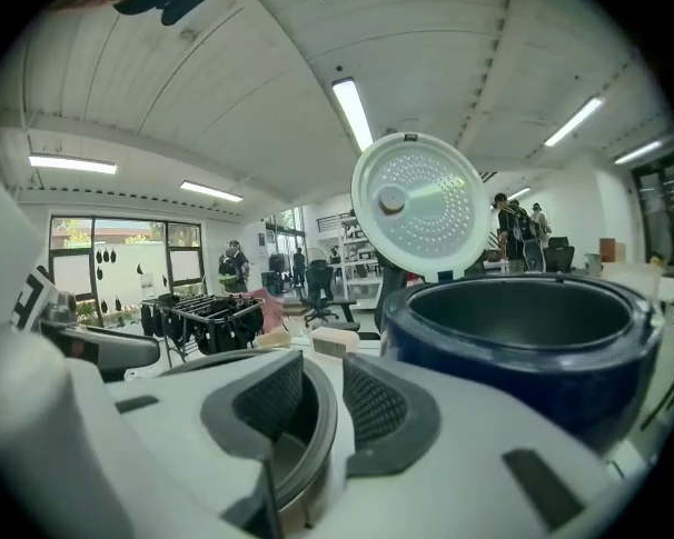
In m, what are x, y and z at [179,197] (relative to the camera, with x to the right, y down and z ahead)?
(-3.243, -1.541, 2.494)

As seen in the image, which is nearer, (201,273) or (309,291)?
(309,291)

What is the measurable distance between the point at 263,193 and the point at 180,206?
78.40 inches

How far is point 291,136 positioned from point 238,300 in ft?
7.29

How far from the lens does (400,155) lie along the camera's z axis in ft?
0.88

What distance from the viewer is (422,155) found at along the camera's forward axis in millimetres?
268

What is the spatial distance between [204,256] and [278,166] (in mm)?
2872

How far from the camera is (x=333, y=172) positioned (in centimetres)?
308.3

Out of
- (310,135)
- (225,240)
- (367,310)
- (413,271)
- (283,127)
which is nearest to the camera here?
(413,271)

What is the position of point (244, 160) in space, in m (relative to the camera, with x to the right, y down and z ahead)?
(-1.441, -1.748, 2.164)

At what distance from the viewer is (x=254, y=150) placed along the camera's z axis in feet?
6.56

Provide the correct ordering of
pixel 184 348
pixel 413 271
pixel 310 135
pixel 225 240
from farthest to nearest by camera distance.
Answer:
pixel 225 240
pixel 310 135
pixel 184 348
pixel 413 271

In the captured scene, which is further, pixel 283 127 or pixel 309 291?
pixel 309 291

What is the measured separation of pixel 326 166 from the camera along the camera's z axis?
2815 mm

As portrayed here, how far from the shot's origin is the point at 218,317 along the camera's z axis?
2.518ft

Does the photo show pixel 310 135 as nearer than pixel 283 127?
No

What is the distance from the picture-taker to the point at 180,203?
2756 mm

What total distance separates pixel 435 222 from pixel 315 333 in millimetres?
391

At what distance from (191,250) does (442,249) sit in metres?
4.75

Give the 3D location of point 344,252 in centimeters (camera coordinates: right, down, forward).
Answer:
(14.1, -32.7, 328.2)

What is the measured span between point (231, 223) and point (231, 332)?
4543mm

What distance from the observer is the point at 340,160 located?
8.828ft

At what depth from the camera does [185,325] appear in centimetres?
78.6
